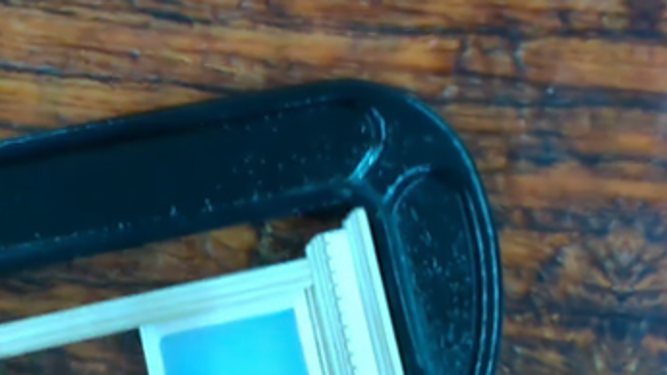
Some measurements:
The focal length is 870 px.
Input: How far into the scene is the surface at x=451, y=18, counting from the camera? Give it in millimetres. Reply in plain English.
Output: Looking through the camera, the surface at x=451, y=18 is about 323 mm away.
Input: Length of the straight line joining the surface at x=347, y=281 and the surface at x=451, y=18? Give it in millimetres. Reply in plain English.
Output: In the real scene, the surface at x=347, y=281 and the surface at x=451, y=18 are separated by 104 mm, point to point.
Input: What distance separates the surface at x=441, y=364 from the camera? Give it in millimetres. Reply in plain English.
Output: The surface at x=441, y=364 has a depth from the camera of 299 mm.
